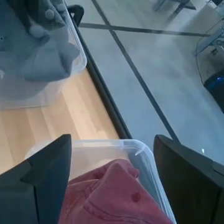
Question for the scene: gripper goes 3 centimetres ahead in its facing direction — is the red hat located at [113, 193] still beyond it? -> yep
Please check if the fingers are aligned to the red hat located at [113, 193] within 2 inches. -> nope
